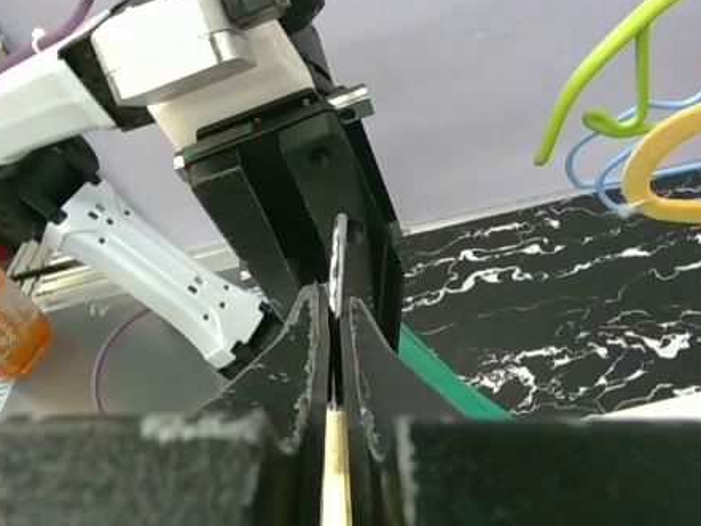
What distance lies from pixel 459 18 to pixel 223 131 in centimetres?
53.1

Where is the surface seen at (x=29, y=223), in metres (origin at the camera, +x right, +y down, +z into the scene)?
(-0.257, -0.031, 0.493)

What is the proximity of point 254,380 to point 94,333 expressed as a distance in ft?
2.79

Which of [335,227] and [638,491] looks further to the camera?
[335,227]

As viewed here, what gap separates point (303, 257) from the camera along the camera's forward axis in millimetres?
260

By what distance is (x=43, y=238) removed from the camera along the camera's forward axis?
1.675 feet

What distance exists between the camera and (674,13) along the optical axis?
0.68 m

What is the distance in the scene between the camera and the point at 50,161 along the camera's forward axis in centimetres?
50.0

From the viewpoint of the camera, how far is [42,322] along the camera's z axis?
87.5 centimetres

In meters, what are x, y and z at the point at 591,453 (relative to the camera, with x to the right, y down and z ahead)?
(0.013, 0.010, 0.033)

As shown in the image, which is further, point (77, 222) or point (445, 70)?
point (445, 70)

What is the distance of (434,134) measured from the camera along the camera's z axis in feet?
2.60

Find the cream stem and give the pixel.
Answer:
(335,477)

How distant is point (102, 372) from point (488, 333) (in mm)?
491

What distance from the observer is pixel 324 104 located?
0.738 feet

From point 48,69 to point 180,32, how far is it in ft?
0.70

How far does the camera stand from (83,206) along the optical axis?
1.693ft

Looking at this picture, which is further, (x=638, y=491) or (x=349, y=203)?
(x=349, y=203)
